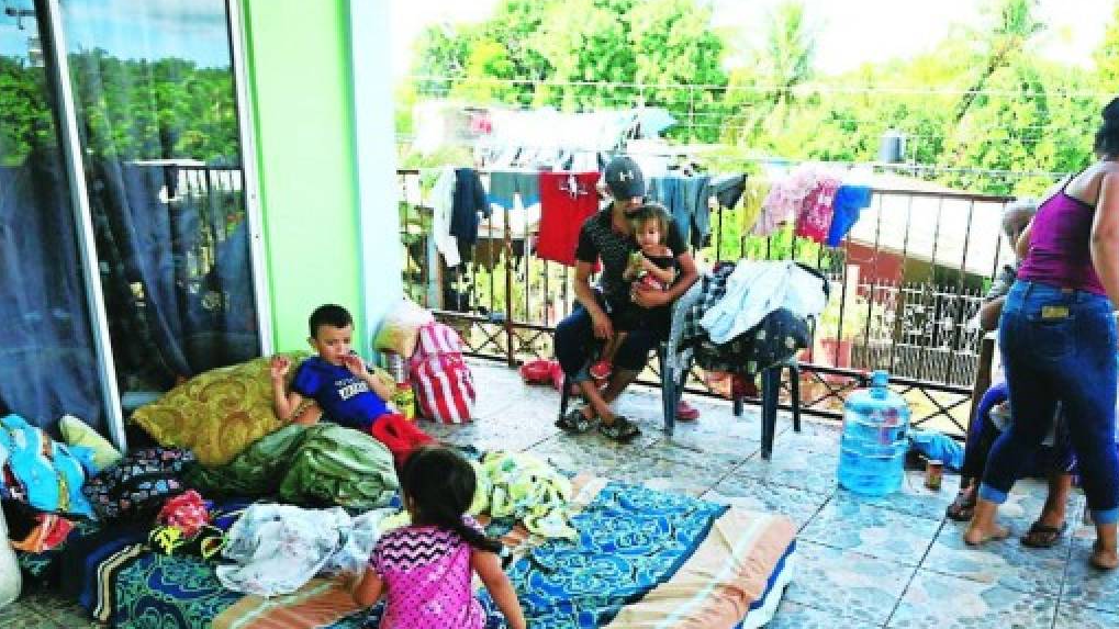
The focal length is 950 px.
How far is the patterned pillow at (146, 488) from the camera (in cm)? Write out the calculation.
Endpoints: (93, 513), (189, 452)
Actual size ≈ 38.8 cm
Size in pixels = √((189 - 93)² + (513 - 452)²) = 114 px
Depth = focal length · actual size / size in pixels = 950 · 38.8 / 114 = 323.3 cm
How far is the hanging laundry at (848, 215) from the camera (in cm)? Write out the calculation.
Endpoints: (849, 184), (836, 247)
Actual size ≈ 31.1 cm
Size in pixels = √((849 - 836)² + (247 - 184)²) = 64 px
Depth = focal length · actual size / size in pixels = 950 · 31.1 / 64 = 461.6 cm
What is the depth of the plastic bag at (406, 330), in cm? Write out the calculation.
Endpoints: (413, 301), (380, 351)
Actual size ≈ 30.2 cm
Size in pixels = √((413 - 380)² + (351 - 301)²) = 60 px
Depth = focal length · actual size / size in pixels = 950 · 30.2 / 60 = 478.2 cm
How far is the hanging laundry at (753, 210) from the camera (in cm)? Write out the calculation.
Endpoints: (758, 175), (750, 236)
Actual size ≈ 31.0 cm
Size in pixels = √((758 - 750)² + (236 - 175)²) = 62 px
Depth = focal length · actual size / size in pixels = 950 · 31.0 / 62 = 475.0 cm
